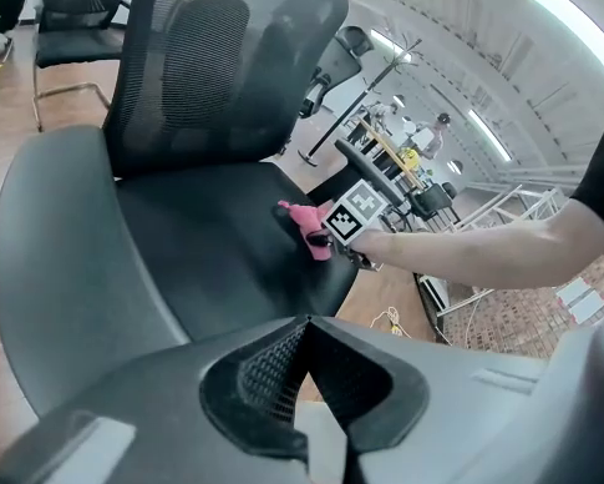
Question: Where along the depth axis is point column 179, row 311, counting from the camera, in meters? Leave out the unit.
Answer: 0.218

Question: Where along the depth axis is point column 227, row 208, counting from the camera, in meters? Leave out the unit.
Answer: 0.349

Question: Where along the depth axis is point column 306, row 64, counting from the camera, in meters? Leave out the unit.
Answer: 0.296

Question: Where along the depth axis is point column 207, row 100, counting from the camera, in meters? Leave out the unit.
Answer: 0.236

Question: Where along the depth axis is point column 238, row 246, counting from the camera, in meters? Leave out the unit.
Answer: 0.325

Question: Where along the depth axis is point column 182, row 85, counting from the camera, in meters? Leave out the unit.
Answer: 0.192

